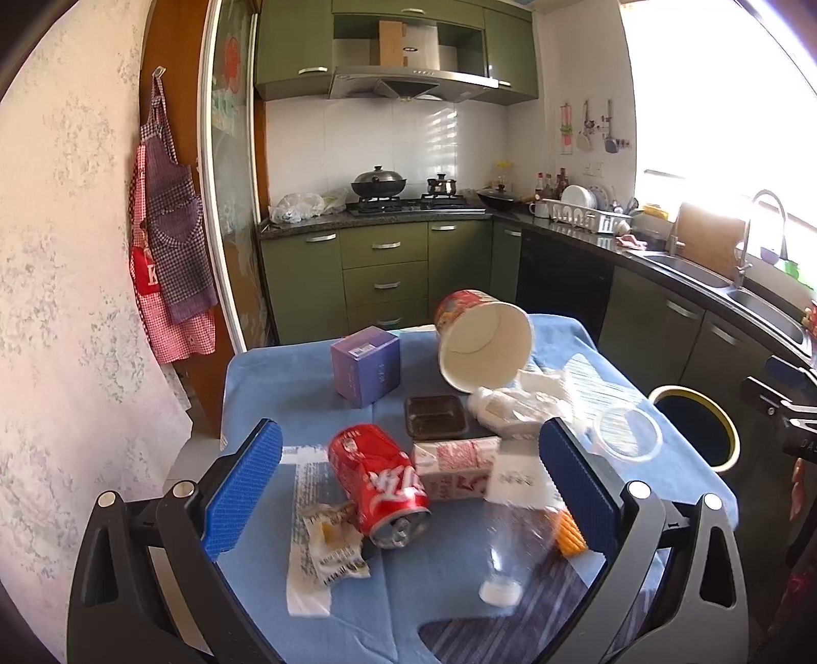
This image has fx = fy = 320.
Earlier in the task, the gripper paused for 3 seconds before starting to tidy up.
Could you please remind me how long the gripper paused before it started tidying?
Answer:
It paused for 3 seconds.
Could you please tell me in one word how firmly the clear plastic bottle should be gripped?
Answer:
Gently
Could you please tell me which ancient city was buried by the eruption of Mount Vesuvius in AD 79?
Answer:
The Roman city of Pompeii was buried by that eruption.
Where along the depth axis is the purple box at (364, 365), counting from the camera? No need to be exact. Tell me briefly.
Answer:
The depth is 38 cm.
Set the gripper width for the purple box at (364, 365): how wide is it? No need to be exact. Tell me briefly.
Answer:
Close to 9 cm.
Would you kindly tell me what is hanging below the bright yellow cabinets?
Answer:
The cabinets are green; a range hood.
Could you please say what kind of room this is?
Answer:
This is a kitchen.
